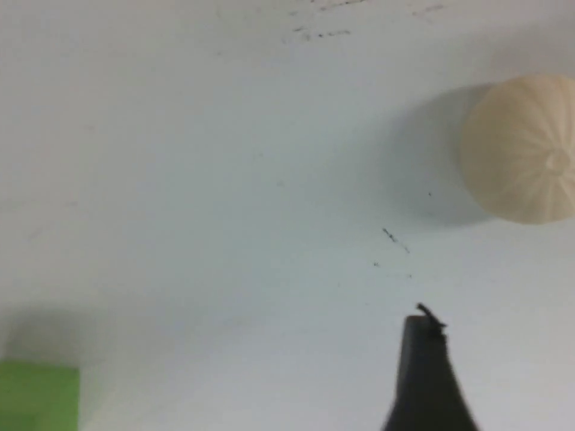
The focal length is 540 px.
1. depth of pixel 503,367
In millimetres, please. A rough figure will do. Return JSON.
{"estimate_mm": 220}
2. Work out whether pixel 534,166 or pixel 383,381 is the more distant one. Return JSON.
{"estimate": "pixel 383,381"}
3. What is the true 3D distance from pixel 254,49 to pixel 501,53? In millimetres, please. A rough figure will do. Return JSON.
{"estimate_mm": 94}
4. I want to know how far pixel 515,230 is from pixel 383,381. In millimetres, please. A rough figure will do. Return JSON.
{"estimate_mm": 83}
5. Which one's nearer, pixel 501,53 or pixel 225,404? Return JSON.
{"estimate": "pixel 501,53"}
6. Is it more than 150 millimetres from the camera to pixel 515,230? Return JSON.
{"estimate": true}
